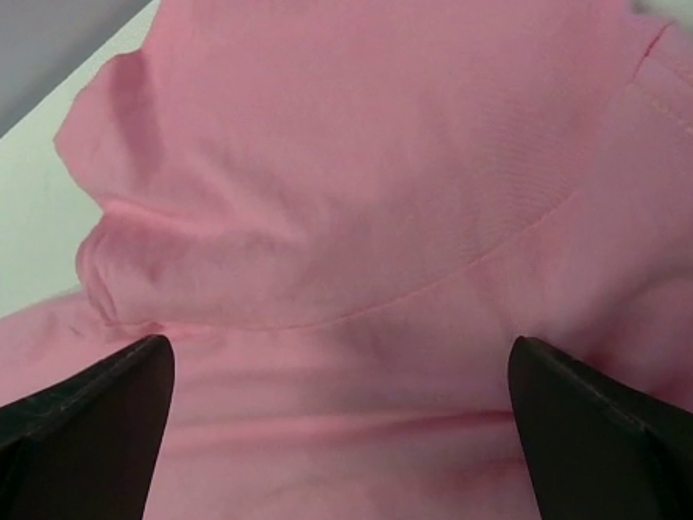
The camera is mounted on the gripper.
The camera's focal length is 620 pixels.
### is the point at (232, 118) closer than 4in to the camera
no

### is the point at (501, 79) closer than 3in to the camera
no

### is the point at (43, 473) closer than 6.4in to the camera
yes

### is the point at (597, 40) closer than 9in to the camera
yes

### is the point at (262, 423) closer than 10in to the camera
yes

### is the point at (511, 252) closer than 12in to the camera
yes

